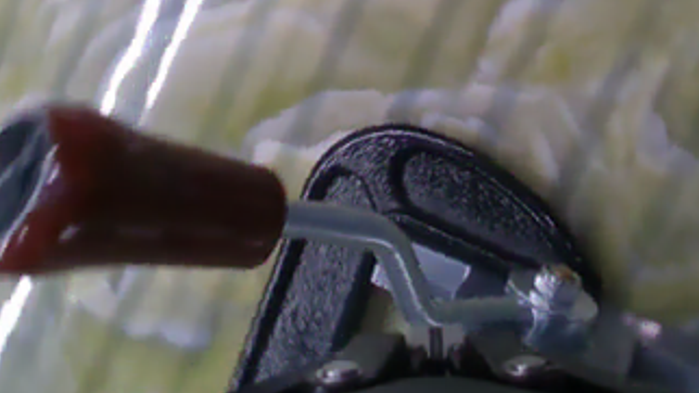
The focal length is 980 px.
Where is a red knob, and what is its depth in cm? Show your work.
Pixel: (122, 192)
Endpoints: (121, 122), (121, 265)
Apparent size = 265 − 122 = 143 px
True size ≈ 3.5 cm
Depth = focal length × true size ÷ apparent size = 980 × 3.5 ÷ 143 = 24.0 cm
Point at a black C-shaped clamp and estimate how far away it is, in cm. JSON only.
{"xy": [400, 196], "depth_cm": 42.6}
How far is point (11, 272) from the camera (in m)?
0.226
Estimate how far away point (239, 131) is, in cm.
45.9
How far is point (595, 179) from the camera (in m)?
0.418
